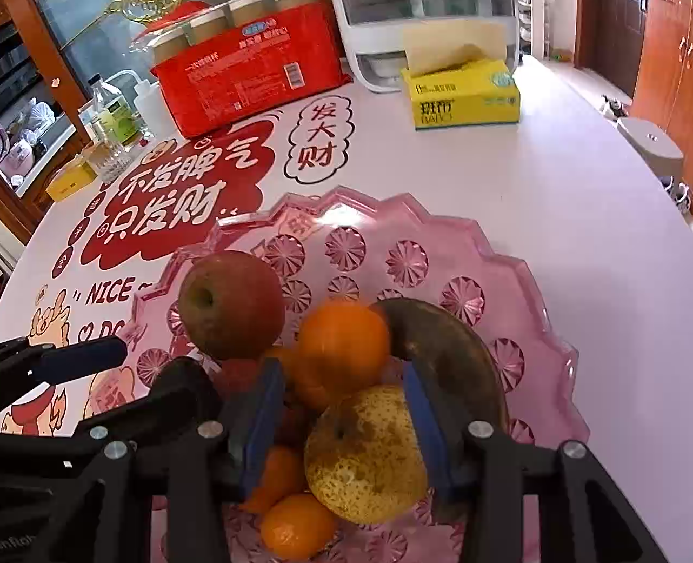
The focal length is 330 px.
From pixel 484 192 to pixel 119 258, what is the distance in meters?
0.424

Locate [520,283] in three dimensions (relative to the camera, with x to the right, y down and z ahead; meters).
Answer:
(0.087, 0.001, 0.149)

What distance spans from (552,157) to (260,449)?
0.368 meters

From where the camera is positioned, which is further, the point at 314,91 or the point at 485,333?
the point at 314,91

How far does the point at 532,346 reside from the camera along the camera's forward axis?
13.9cm

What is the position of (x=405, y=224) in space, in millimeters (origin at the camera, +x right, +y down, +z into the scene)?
(35, -34, 195)

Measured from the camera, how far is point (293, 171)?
35.3 cm

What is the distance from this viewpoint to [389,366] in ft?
0.573

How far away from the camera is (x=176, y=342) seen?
0.204 metres

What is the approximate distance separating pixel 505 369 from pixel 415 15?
0.421 metres

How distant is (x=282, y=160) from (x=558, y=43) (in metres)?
3.200

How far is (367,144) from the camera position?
1.160ft

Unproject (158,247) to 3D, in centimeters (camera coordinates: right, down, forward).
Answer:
(-21.7, -3.8, 33.6)

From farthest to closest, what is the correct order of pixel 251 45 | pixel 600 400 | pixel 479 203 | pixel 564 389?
1. pixel 251 45
2. pixel 479 203
3. pixel 600 400
4. pixel 564 389

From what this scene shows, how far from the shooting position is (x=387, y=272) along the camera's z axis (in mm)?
207

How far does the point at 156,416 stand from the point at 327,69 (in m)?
0.507

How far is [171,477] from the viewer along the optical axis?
0.186ft

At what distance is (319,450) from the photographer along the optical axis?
0.139 meters

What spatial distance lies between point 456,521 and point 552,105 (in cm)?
47.9

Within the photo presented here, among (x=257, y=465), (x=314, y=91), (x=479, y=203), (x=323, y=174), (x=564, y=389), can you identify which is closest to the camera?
(x=257, y=465)

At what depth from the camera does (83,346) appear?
0.132 metres

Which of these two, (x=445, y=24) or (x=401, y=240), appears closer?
(x=401, y=240)

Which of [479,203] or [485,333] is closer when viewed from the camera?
[485,333]
